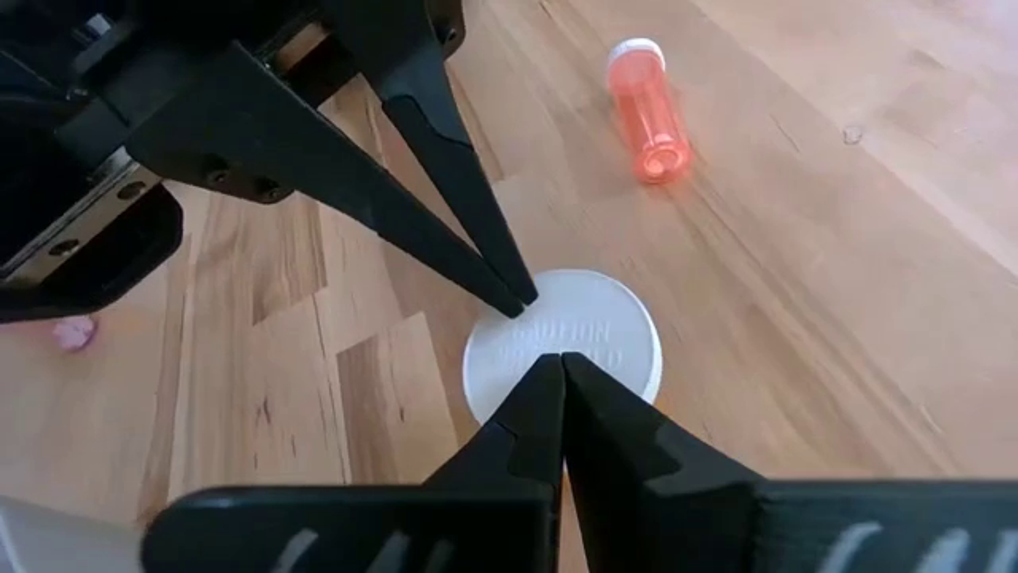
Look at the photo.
- What's the grasp width for the orange bottle at (638, 80), in centimeters?
- 1.7 cm
